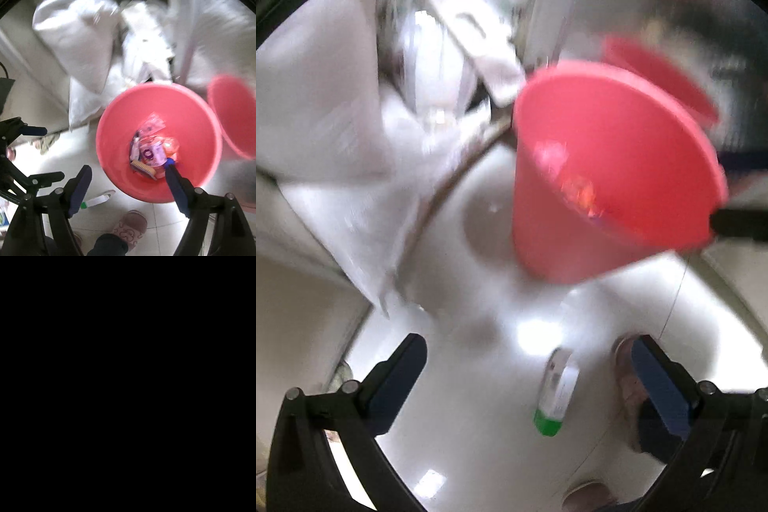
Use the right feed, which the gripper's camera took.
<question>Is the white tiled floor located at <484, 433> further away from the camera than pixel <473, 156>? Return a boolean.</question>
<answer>false</answer>
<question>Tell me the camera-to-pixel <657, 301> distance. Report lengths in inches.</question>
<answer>11.2</answer>
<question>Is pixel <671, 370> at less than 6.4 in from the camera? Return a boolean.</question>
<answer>true</answer>
